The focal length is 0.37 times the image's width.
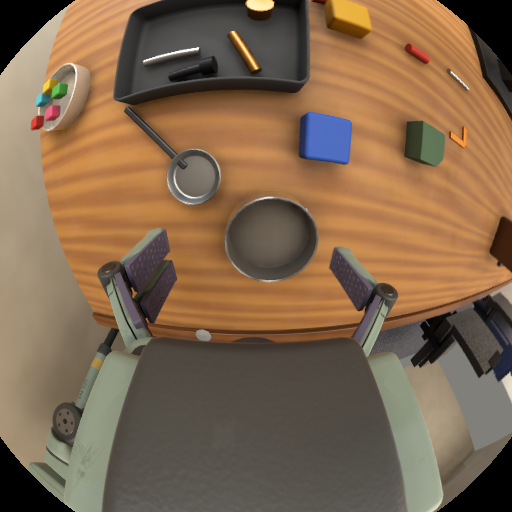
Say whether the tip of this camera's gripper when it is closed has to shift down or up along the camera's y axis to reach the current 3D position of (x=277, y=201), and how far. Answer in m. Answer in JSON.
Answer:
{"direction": "up", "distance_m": 0.056}

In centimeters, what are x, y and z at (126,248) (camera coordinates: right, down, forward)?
(-17.7, -1.0, 21.6)

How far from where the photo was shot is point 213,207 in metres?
0.194

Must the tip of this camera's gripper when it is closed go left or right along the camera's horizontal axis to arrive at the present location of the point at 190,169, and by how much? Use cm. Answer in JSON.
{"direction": "left", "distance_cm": 6.2}

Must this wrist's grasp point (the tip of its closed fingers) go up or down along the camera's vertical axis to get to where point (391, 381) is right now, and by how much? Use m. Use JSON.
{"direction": "down", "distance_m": 0.031}

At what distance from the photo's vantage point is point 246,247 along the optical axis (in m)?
0.216

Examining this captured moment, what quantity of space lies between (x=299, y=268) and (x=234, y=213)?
0.306ft

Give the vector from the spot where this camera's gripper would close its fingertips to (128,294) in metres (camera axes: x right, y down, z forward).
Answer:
(-0.048, 0.015, -0.071)

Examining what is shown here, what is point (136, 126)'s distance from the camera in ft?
0.462

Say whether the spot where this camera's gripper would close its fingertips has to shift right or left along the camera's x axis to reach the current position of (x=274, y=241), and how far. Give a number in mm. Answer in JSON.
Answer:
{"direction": "right", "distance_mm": 24}

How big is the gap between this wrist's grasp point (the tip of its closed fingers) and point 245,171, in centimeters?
9.5

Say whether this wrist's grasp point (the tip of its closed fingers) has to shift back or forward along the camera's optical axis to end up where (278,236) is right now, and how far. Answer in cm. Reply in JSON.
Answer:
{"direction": "forward", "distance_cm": 7.7}

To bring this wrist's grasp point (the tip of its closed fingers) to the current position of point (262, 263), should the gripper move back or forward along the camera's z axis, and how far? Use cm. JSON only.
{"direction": "forward", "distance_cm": 9.5}

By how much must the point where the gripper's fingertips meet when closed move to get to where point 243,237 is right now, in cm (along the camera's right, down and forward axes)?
(-1.1, -2.1, 7.7)

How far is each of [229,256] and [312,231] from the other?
0.300 ft

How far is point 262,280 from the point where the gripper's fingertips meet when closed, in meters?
0.081

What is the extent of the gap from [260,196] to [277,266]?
0.309ft

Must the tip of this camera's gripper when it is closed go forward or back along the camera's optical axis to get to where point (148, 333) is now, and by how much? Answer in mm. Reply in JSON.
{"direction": "back", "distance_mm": 79}

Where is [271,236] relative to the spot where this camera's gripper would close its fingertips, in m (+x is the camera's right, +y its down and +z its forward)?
(0.020, -0.022, 0.077)

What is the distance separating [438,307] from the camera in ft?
1.002
